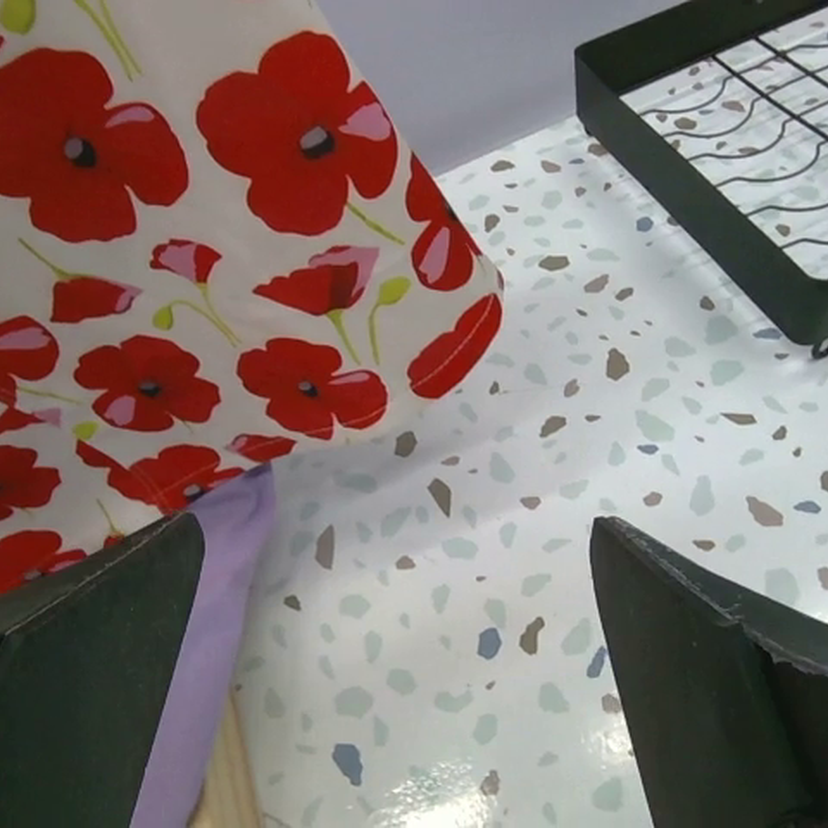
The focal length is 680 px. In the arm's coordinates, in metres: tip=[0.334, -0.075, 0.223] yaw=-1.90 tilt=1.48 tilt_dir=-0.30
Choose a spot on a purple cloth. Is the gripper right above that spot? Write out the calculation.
Purple cloth: at (235, 516)
Spot straight below the gripper: (529, 731)
Gap right in the picture ≈ -0.136 m
Gap up in the picture ≈ 0.099 m
Picture right, in the arm's axes = (cos(yaw), sin(yaw)) = (cos(-1.90), sin(-1.90)) = (-0.323, -0.946)
Picture up, in the arm's axes = (-sin(yaw), cos(yaw)) = (0.946, -0.323)
Move = gap right * picture right + gap up * picture up = -0.136 * (-0.323, -0.946) + 0.099 * (0.946, -0.323) = (0.138, 0.097) m
New position = tip + move = (0.334, -0.075) + (0.138, 0.097) = (0.472, 0.022) m
Distance to move = sqrt(0.138^2 + 0.097^2) = 0.169 m
Lined up (within 0.02 m)? 0.169 >= 0.02, so no
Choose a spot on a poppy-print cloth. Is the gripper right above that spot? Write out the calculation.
Poppy-print cloth: at (169, 266)
Spot straight below the gripper: (529, 731)
Gap right in the picture ≈ -0.096 m
Gap up in the picture ≈ 0.127 m
Picture right, in the arm's axes = (cos(yaw), sin(yaw)) = (cos(-1.90), sin(-1.90)) = (-0.323, -0.946)
Picture up, in the arm's axes = (-sin(yaw), cos(yaw)) = (0.946, -0.323)
Move = gap right * picture right + gap up * picture up = -0.096 * (-0.323, -0.946) + 0.127 * (0.946, -0.323) = (0.151, 0.050) m
New position = tip + move = (0.334, -0.075) + (0.151, 0.050) = (0.485, -0.025) m
Distance to move = sqrt(0.151^2 + 0.050^2) = 0.159 m
Lined up (within 0.02 m)? 0.159 >= 0.02, so no
